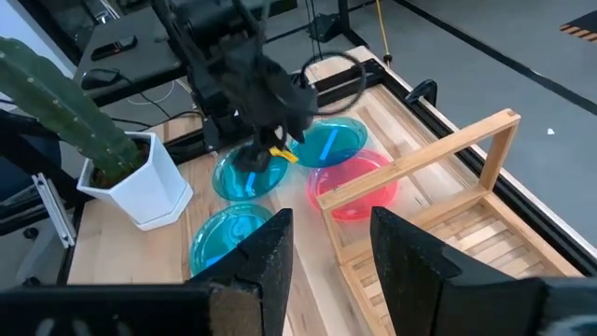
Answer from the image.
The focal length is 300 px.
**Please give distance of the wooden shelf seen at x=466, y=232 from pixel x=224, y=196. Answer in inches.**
16.6 inches

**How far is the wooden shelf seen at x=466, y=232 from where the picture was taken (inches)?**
17.2 inches

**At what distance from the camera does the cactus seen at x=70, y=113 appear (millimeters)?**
411 millimeters

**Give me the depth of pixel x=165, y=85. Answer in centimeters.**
222.2 centimeters

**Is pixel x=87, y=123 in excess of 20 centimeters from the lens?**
yes

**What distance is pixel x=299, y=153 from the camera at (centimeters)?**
59.9 centimeters

